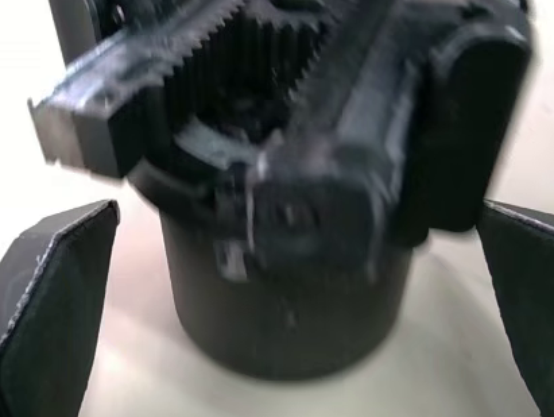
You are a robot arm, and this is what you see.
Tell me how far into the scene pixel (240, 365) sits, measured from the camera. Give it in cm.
9.8
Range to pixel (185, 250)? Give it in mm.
84
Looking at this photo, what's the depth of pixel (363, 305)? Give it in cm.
9.1
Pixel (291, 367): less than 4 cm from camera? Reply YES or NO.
NO
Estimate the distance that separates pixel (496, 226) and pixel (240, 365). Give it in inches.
2.0
